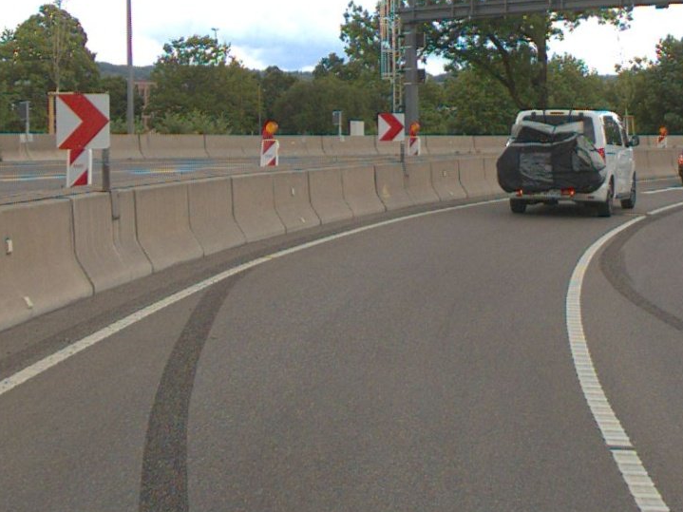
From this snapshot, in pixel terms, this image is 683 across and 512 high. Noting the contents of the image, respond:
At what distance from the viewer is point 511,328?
40.3ft

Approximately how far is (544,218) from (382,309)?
13.6 m

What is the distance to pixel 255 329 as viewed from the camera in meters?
11.7

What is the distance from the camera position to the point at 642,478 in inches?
277

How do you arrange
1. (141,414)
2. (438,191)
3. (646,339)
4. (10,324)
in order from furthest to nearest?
1. (438,191)
2. (646,339)
3. (10,324)
4. (141,414)

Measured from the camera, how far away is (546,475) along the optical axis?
7095 mm

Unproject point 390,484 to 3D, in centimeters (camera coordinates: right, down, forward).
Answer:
(22, 96, 691)

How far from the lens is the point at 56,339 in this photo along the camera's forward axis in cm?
1087

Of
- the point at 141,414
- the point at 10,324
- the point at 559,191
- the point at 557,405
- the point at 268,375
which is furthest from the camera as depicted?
the point at 559,191

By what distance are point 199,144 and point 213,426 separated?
143 ft

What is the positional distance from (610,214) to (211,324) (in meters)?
17.5

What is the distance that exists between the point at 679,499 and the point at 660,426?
1.64 m

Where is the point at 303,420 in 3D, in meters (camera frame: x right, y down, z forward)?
(-0.20, 0.83, 8.25)

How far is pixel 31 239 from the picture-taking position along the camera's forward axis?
478 inches

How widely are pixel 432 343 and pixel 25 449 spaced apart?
453cm

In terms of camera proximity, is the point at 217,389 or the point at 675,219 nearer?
the point at 217,389

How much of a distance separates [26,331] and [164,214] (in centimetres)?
515

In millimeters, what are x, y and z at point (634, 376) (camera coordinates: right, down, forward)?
(1923, 752, 10160)

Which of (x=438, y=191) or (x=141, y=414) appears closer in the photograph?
(x=141, y=414)

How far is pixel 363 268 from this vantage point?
1681 cm

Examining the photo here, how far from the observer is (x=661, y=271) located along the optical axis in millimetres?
17726

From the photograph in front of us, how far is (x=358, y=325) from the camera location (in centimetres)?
1217

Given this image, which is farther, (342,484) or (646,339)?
(646,339)
